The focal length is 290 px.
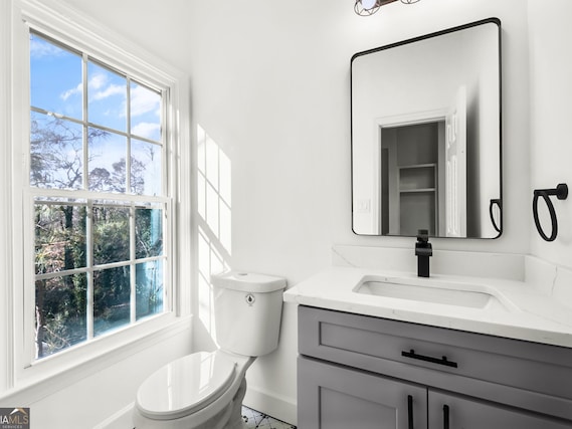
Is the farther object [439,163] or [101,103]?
[101,103]

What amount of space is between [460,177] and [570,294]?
22.1 inches

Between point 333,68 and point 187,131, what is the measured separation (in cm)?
103

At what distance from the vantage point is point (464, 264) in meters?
1.23

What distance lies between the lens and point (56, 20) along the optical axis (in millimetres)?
1298

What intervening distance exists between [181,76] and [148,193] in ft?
2.61

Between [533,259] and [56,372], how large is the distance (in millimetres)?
1976

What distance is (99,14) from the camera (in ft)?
4.77

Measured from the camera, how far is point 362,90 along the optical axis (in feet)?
4.69

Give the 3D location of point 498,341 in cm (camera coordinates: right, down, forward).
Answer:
(55, 33, 75)

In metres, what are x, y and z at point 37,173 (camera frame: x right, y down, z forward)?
(-1.08, -0.18, 1.28)

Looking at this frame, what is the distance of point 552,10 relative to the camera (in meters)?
0.96

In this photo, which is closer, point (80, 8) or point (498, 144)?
point (498, 144)

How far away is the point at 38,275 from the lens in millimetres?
1269

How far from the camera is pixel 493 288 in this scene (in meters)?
1.05

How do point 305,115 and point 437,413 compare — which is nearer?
point 437,413

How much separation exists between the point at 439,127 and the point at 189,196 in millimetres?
1521

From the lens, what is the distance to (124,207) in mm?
1642

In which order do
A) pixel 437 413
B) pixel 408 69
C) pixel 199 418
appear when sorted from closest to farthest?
pixel 437 413 → pixel 199 418 → pixel 408 69

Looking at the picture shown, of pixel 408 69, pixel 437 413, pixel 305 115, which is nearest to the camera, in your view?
pixel 437 413

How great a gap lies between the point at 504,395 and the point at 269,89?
164 cm

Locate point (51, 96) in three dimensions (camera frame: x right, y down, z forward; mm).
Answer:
(-1057, -531, 1327)

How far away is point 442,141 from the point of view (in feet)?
4.16
